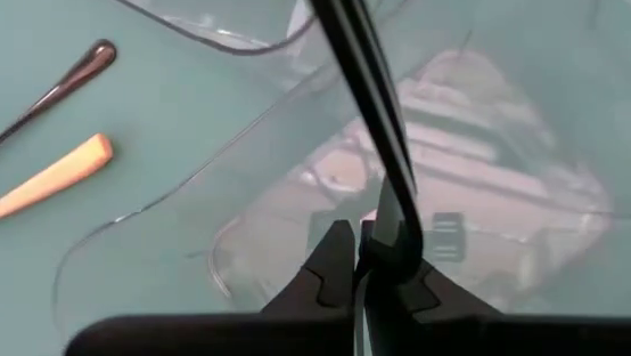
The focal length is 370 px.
distance from the orange handle at x=44, y=180 to the dark handle at x=75, y=79? Reply in plain English.

Measured point to point, the orange handle at x=44, y=180 and the dark handle at x=75, y=79 are 79 mm apart.

I need the depth offset of the surface at x=103, y=18 relative to the surface at x=556, y=15, please. Reply in plain English.

Along the optical axis, the surface at x=103, y=18 lies beyond the surface at x=556, y=15 by 63 mm.

What is the depth value of the surface at x=387, y=11? Reply in plain English.

The distance from the camera to the surface at x=387, y=11 comes out to 237 mm.

Does the camera see the orange handle at x=44, y=180 from a shorter distance than the surface at x=310, y=261?

No

distance from the surface at x=64, y=96 to the surface at x=259, y=204? Reply in plain English.

In the real scene, the surface at x=64, y=96 and the surface at x=259, y=204 are separated by 176 mm, point to point.

the depth at the dark handle at x=75, y=79? Reply in plain English.

The range from the camera to the dark handle at x=75, y=79 is 280 mm.

